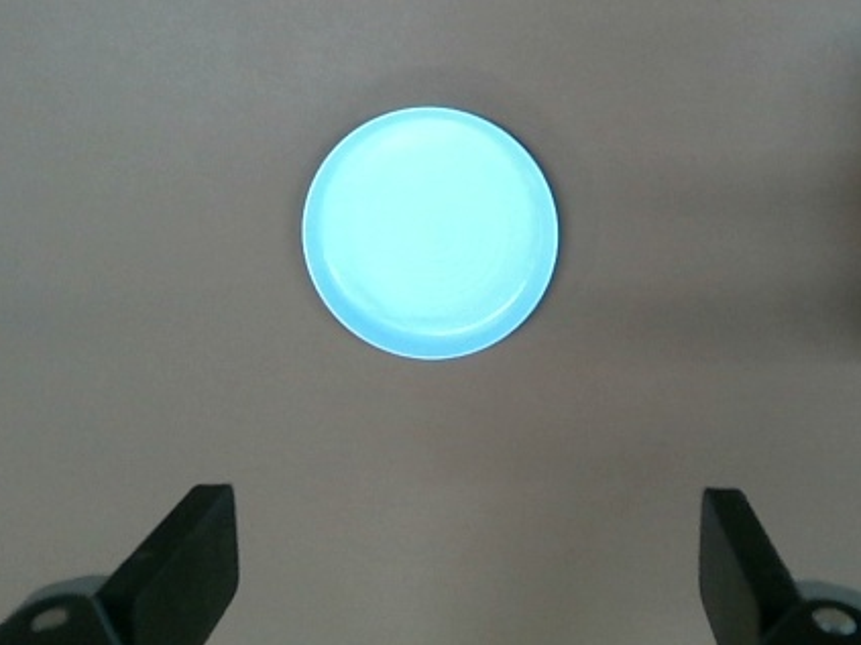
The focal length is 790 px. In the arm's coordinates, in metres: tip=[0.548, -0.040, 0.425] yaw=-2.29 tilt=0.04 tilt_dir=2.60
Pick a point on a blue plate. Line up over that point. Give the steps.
Blue plate: pixel (432, 232)
Where the gripper would land: (499, 244)
Gap right in the image ~ -0.050 m
Gap up in the image ~ 0.010 m
Image right, in the arm's axes = (cos(yaw), sin(yaw)) = (cos(-2.29), sin(-2.29)) = (-0.659, -0.752)
Image up, in the arm's axes = (-sin(yaw), cos(yaw)) = (0.752, -0.659)
Move = gap right * image right + gap up * image up = -0.050 * (-0.659, -0.752) + 0.010 * (0.752, -0.659) = (0.040, 0.031) m
Goal = tip + move = (0.548, -0.040) + (0.040, 0.031) = (0.588, -0.009) m
Distance to move = sqrt(0.040**2 + 0.031**2) = 0.051 m
Lined up before moving (within 0.02 m)? 0.051 >= 0.02, so no
